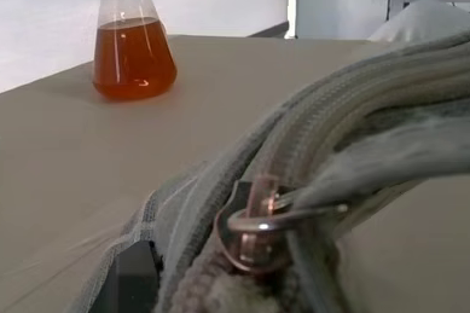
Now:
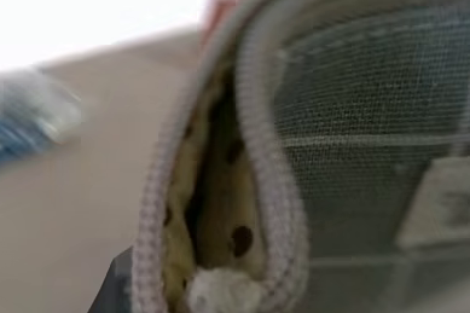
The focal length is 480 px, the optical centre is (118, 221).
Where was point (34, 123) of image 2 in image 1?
out of view
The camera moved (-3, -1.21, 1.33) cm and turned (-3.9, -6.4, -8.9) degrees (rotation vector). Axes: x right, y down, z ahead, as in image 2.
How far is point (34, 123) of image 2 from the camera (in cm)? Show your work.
Match in image 1: out of view, so can't triangulate
Depth ~ 40.2 cm
